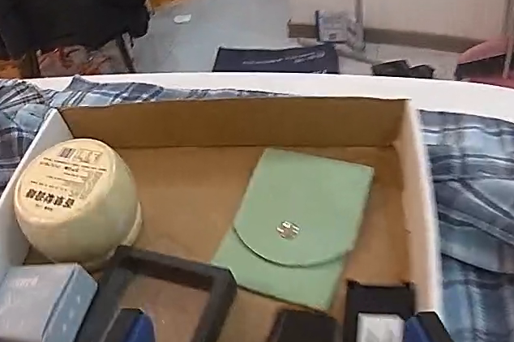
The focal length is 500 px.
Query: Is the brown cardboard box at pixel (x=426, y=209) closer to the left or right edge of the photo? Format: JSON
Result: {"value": "right"}
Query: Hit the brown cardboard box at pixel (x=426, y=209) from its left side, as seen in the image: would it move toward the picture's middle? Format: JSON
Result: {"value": "no"}
